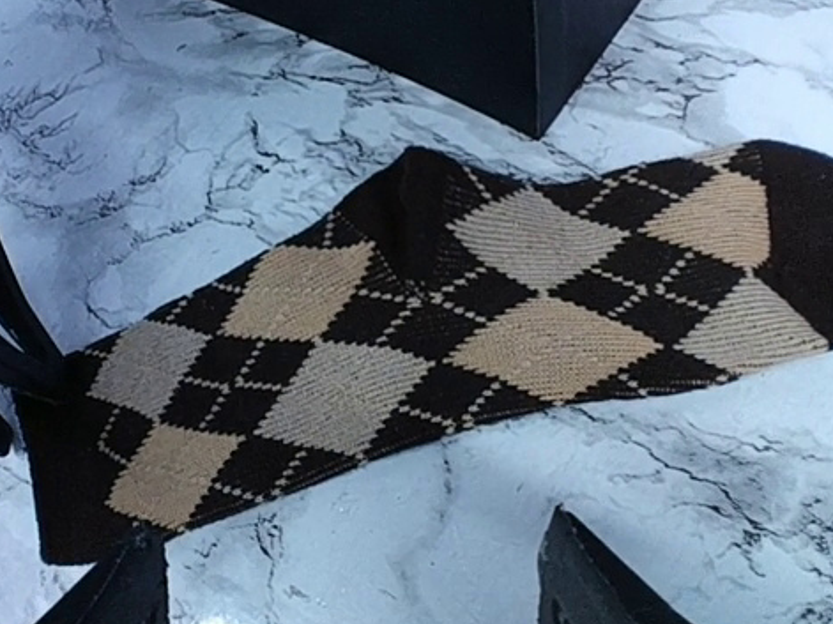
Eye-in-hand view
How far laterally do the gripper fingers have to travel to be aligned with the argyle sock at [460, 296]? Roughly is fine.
Estimate: 3 cm to the right.
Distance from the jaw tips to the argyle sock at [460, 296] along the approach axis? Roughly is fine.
Roughly 9 cm ahead of the tips.
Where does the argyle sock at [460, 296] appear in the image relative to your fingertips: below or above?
In the image, the argyle sock at [460, 296] is above the fingertips.
